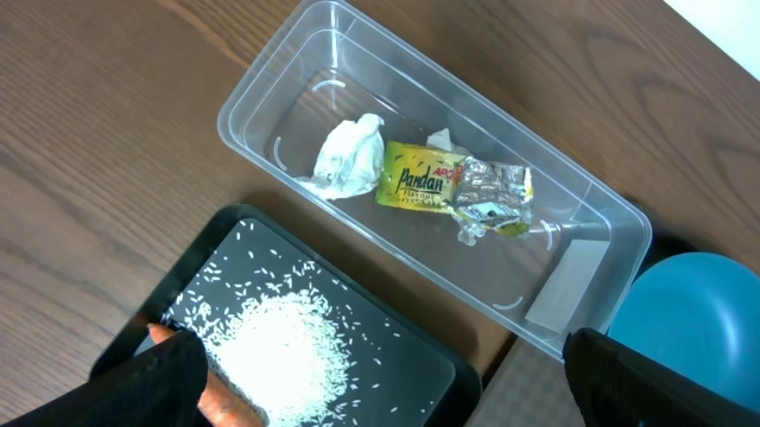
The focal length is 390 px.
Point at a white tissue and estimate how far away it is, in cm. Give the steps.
Position in the image: (349, 159)
Endpoints: (326, 140), (378, 179)
Span in the image = sqrt((378 - 326)^2 + (179 - 140)^2) = 65 px
Physical span: about 5.6 cm
Distance = focal length * physical span / span in the image = 390 * 5.6 / 65 = 33.6 cm
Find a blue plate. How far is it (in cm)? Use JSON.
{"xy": [686, 319], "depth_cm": 40.5}
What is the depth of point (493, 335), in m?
0.374
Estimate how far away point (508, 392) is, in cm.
37.1
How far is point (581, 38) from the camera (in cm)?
41.5
